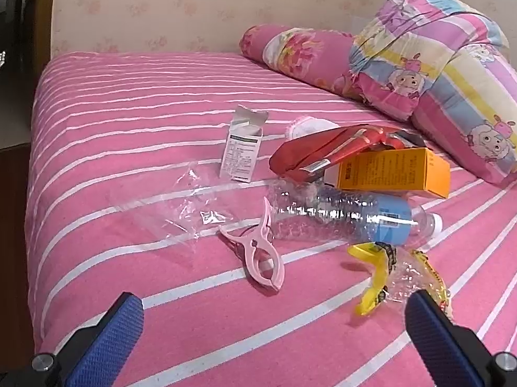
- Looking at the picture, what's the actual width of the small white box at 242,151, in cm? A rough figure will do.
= 4
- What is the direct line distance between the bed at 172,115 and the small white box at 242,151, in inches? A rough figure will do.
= 10
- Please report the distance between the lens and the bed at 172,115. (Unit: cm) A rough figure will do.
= 58
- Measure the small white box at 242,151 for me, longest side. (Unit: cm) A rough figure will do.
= 9
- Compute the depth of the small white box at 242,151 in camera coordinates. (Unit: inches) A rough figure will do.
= 16
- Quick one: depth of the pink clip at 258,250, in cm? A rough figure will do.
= 29
